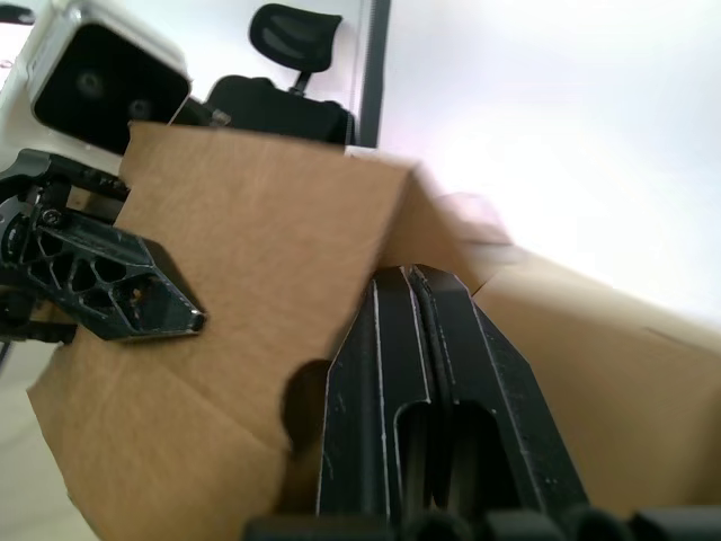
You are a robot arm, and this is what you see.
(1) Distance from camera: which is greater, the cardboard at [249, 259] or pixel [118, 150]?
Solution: pixel [118, 150]
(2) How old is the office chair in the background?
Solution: The photo can't show how old the chair is.
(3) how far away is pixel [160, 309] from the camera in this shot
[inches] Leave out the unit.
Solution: 4
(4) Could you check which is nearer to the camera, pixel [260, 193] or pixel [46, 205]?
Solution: pixel [260, 193]
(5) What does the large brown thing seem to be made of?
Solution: It seems to be made of cardboard.
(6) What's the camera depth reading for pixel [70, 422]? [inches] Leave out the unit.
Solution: 5
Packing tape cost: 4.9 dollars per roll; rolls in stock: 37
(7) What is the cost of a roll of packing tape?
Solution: 4.9 dollars
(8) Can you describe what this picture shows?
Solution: A black gripper reaches into the foreground beside brown cardboard, with another robot arm and its black gripper on the left and a black office chair in the background.
